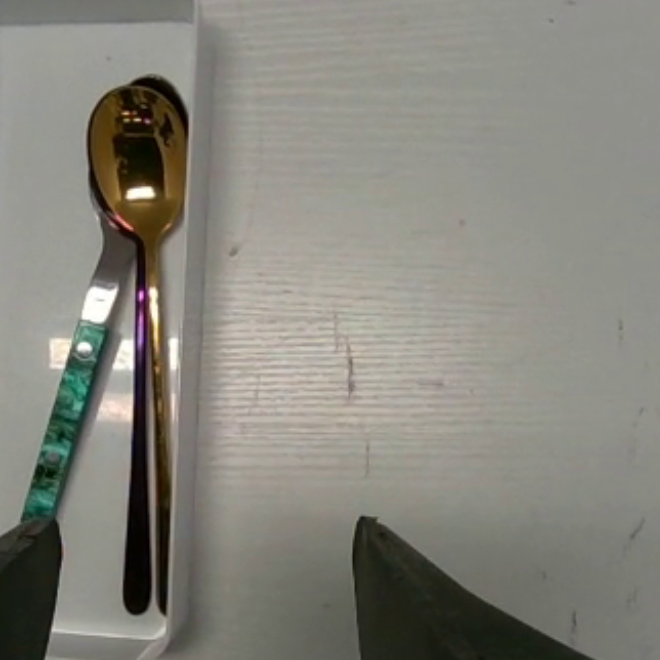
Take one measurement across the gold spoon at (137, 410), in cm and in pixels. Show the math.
Actual size ≈ 20.7 cm
Edges: (137, 85), (137, 611)
Apparent size = 611 - 85 = 526 px
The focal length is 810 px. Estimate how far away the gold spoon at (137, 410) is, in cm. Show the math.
Depth = focal length × actual size / apparent size = 810 × 20.7 / 526 = 31.9 cm
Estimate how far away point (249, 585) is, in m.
0.330
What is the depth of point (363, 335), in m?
0.324
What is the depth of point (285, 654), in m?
0.328
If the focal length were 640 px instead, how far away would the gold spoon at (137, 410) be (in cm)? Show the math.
Depth = focal length × actual size / apparent size = 640 × 20.7 / 526 = 25.2 cm
